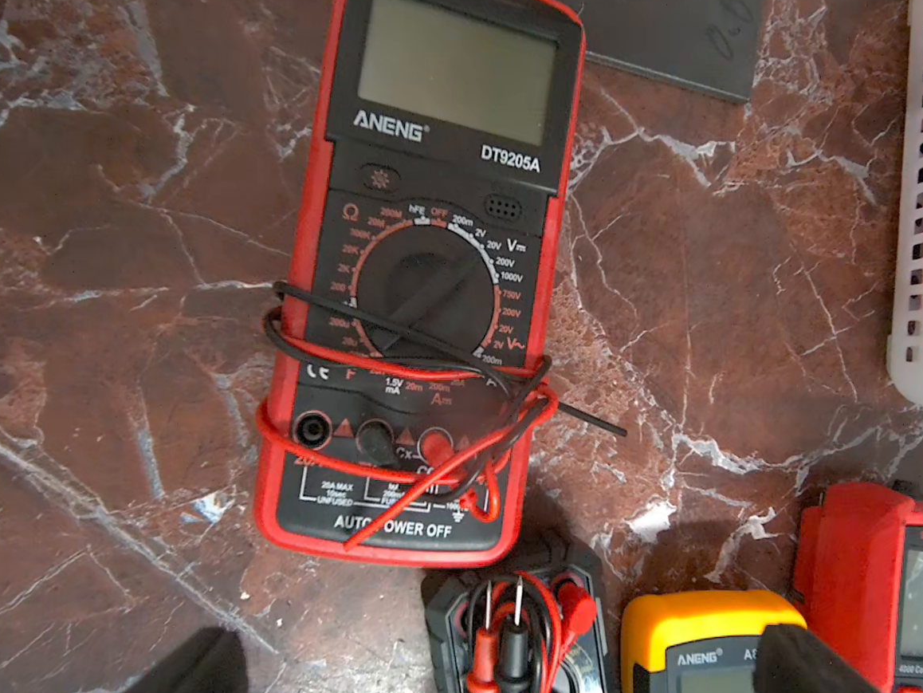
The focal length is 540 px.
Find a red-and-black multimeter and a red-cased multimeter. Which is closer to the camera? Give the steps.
Red-and-black multimeter: pixel (456, 55), depth ≈ 17.6 cm
Red-cased multimeter: pixel (918, 576), depth ≈ 20.2 cm
Comparison: 17.6 < 20.2
Answer: red-and-black multimeter
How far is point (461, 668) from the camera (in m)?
0.183
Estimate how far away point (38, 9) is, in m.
0.177
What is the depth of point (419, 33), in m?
0.173
